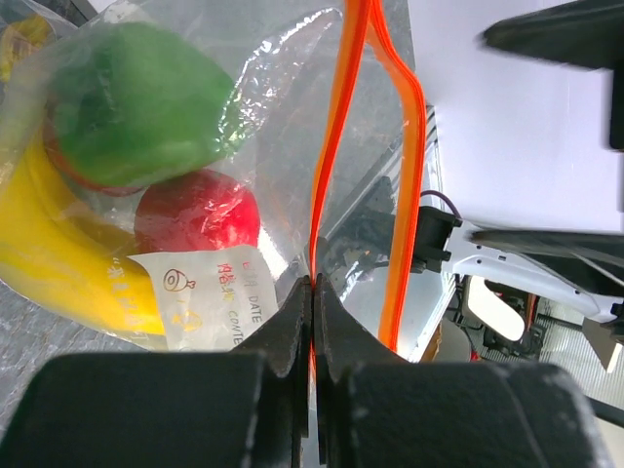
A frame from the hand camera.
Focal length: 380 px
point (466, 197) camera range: 33 inches.
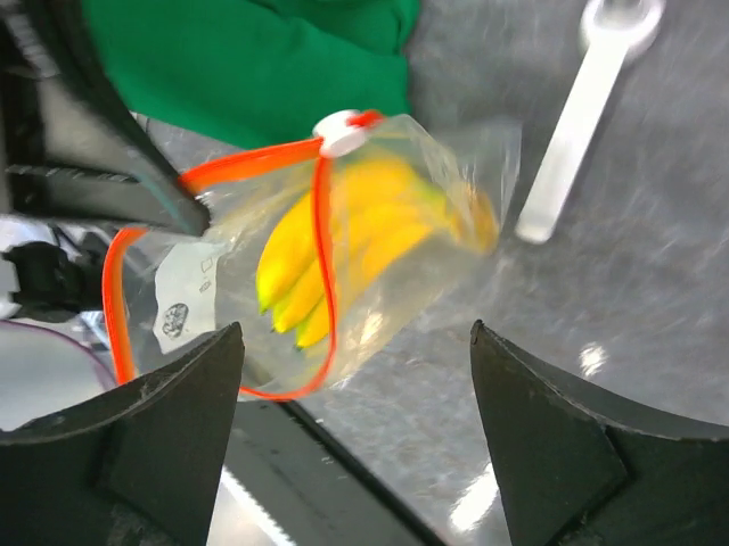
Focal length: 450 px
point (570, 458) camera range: 3 inches.
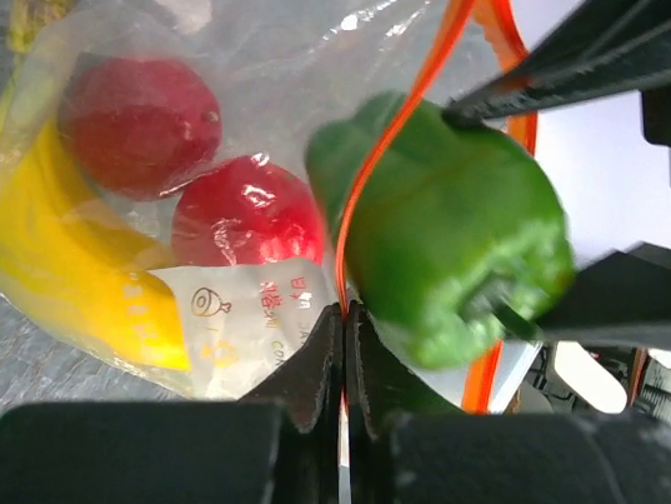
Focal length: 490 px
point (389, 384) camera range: 4 inches.
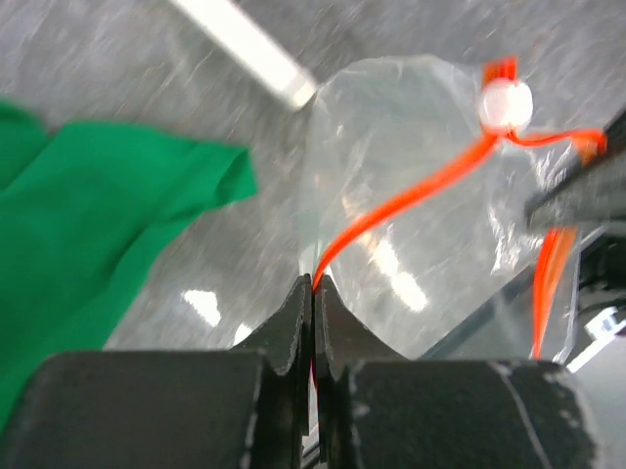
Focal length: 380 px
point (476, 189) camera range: 16 inches.
